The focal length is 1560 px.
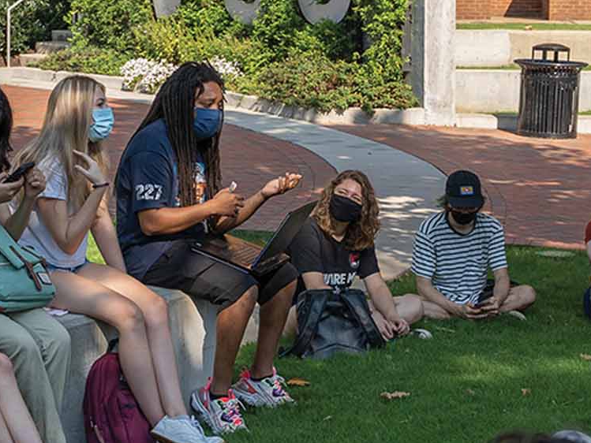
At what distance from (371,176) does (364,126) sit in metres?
4.35

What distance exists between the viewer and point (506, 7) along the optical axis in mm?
31699

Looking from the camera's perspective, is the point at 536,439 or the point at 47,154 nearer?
the point at 536,439

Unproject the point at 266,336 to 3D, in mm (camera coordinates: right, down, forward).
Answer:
(-141, 559, 7574)

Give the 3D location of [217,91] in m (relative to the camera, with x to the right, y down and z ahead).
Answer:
(-0.37, -0.61, 7.30)

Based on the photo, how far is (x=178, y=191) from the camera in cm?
737

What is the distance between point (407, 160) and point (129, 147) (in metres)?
8.74

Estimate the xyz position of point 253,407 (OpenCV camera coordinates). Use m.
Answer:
(-0.20, 0.90, 7.45)

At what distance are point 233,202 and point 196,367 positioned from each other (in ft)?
3.00

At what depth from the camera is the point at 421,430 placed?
23.3ft

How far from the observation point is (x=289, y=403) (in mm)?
7508

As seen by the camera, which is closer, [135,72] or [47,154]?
[47,154]

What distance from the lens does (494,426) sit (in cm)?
717

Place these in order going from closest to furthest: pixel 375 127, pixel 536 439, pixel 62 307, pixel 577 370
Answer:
pixel 536 439
pixel 62 307
pixel 577 370
pixel 375 127

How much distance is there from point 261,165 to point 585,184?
309 centimetres

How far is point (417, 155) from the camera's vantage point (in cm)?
1654

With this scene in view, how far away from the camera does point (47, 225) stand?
684cm

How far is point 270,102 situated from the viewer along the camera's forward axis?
66.1 ft

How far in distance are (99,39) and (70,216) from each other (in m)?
17.6

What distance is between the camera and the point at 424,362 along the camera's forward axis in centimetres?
834

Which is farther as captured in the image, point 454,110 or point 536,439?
point 454,110

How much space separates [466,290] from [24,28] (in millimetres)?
17599

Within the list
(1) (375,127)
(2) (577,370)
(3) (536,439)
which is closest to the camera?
(3) (536,439)
